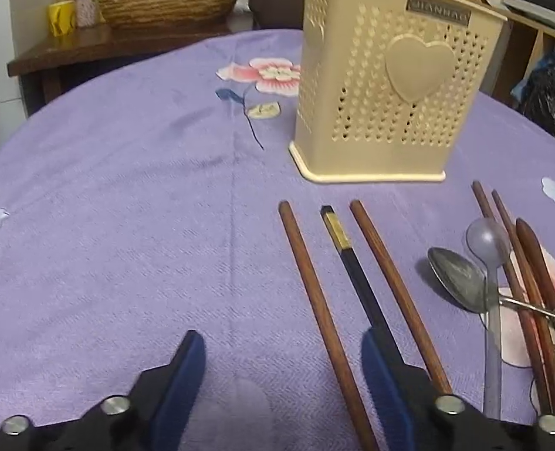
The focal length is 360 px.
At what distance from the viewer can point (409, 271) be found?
0.205 m

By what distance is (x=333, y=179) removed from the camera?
0.265 metres

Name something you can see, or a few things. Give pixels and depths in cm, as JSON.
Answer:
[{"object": "grey plastic spoon", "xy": [488, 241], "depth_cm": 21.8}, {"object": "cream perforated utensil holder", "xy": [392, 80], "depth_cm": 21.9}, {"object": "black chopstick", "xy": [356, 267], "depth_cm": 19.8}]

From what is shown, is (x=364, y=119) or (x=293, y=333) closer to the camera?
(x=293, y=333)

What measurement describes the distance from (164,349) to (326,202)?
0.148m

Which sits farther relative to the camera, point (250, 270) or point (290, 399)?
point (250, 270)

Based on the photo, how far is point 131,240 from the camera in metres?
0.201

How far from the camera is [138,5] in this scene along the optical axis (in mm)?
669

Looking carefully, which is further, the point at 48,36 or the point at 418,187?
the point at 48,36

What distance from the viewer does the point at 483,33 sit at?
19.9cm

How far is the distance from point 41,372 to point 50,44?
0.945m

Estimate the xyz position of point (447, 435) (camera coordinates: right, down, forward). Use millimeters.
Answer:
(38, 46, 63)

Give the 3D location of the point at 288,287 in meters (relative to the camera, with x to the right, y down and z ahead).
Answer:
(0.006, 0.032, 0.187)

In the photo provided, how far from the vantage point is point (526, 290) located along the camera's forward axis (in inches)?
7.90

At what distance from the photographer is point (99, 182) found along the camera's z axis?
242 millimetres

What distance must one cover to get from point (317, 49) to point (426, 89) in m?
0.082

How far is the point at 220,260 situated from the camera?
0.197 metres

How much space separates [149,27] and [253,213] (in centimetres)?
73.8
